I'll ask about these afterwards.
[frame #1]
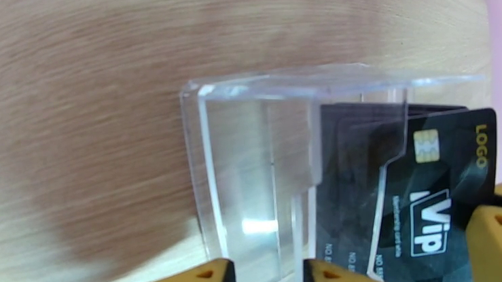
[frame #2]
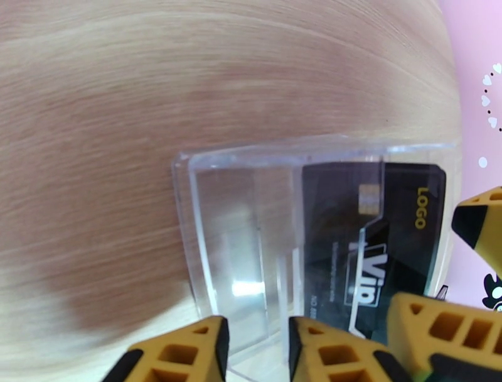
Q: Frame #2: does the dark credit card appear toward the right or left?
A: Right.
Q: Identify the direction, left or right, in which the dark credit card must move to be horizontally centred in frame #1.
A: Left.
